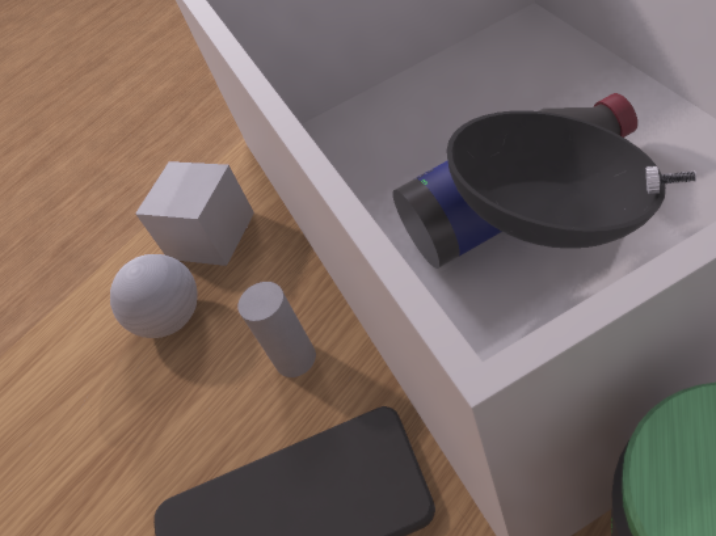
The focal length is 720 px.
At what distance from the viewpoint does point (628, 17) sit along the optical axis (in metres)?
0.53

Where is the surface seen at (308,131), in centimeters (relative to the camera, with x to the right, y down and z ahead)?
(-4.1, -11.5, 60.2)

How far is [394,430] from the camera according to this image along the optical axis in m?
0.41

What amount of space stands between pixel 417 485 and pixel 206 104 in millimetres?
1617

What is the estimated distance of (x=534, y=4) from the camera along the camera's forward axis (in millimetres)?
634

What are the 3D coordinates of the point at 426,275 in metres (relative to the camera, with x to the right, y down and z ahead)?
(0.046, 0.005, 0.478)

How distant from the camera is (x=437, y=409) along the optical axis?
1.051 ft

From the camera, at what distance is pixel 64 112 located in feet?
6.56

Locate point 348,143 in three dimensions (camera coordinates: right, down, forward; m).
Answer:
(-0.008, -0.101, 0.580)

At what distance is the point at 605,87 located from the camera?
21.48 inches

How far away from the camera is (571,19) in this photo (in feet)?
1.96

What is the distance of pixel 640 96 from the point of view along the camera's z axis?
0.53 meters

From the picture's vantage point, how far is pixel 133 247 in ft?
1.88
